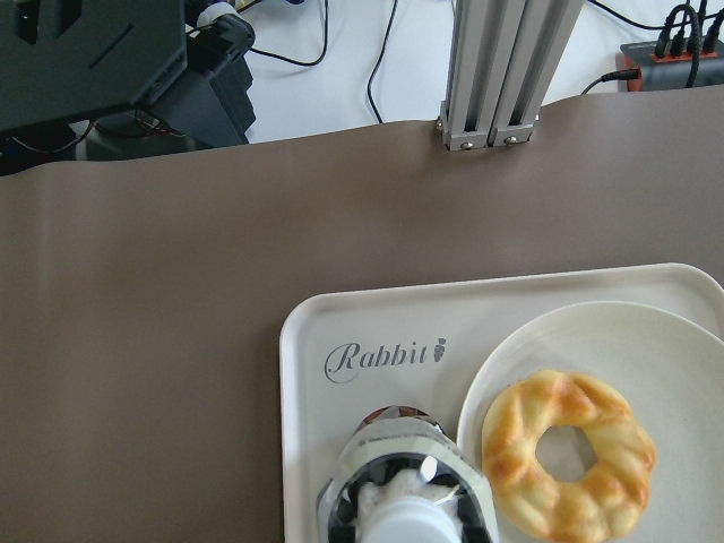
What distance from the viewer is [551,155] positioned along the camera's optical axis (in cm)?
40.8

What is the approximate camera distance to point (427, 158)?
41.7cm

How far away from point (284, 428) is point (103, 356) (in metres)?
0.152

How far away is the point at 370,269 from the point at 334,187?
75mm

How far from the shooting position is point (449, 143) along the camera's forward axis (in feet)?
1.334

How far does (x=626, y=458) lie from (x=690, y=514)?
5.2cm

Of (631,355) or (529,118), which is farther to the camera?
(529,118)

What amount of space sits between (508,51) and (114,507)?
0.405 metres

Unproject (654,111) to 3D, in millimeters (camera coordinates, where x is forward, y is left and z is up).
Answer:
(411, -229, 125)

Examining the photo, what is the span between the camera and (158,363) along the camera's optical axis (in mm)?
391

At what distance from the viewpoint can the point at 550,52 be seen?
0.335m

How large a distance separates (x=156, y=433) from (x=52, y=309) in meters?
0.133

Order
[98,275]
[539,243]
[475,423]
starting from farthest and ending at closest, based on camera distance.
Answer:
[98,275] > [539,243] > [475,423]

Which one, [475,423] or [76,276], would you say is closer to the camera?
[475,423]

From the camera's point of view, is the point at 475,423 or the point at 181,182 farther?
the point at 181,182

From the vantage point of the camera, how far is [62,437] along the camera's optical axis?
382mm

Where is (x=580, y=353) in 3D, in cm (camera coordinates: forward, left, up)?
(35.9, -14.9, -5.7)

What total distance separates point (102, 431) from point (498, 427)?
0.281 metres

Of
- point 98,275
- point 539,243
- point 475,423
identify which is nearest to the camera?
point 475,423

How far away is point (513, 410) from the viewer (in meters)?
0.343

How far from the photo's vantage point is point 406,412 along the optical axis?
0.354 m

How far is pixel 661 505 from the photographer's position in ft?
1.081

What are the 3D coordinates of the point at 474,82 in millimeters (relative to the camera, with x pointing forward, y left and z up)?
(357, -76, 128)
